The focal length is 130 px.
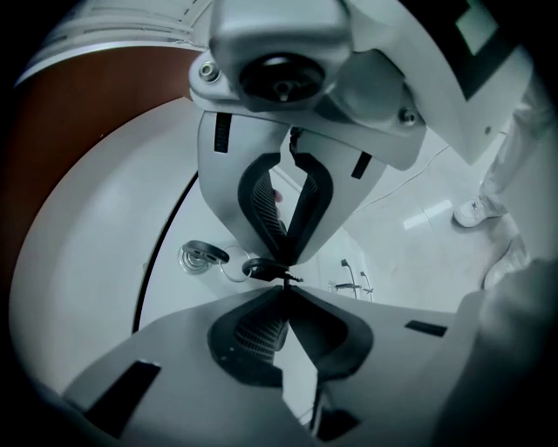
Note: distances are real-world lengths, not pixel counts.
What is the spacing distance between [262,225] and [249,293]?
0.053 m

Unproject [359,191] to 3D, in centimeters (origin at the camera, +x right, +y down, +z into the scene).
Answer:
(5.5, -2.3, 8.4)

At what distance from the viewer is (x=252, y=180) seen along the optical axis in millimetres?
86

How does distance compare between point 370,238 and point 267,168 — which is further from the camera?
point 370,238

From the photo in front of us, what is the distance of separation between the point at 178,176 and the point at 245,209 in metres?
0.196

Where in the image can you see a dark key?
[261,265]

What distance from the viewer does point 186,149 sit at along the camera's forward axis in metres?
0.220

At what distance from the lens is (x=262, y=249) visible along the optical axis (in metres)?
0.118

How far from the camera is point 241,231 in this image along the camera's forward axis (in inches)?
4.29

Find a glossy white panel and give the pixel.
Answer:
(96, 262)

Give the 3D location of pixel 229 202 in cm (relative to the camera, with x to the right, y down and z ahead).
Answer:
(-3.9, -1.6, 9.5)

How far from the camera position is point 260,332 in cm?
5.7

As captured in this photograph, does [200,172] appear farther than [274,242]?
No

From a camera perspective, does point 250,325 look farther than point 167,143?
No

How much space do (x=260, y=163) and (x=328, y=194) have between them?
0.164ft

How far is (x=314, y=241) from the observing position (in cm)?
11.1

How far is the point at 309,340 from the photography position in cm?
6.1

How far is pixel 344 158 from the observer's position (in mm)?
71

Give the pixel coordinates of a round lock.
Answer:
(202, 257)

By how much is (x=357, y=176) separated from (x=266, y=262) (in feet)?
0.268
